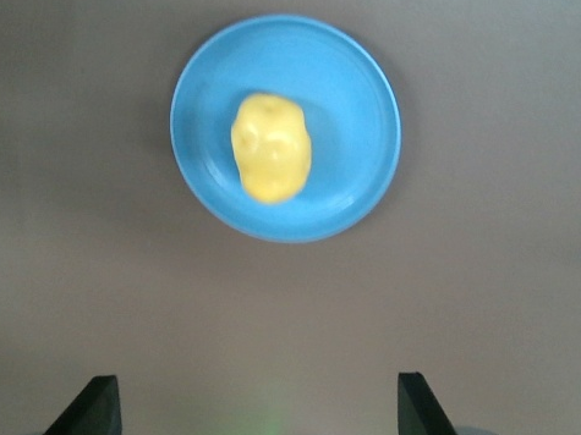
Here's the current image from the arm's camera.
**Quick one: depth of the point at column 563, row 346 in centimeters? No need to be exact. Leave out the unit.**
48

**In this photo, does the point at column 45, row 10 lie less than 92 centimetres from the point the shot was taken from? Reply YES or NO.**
YES.

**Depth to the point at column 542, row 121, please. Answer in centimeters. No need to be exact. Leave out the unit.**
38

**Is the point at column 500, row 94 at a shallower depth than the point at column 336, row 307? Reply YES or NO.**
YES.

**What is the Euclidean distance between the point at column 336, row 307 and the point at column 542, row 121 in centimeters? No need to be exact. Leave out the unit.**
26

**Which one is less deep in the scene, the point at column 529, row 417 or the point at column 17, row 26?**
point at column 17, row 26

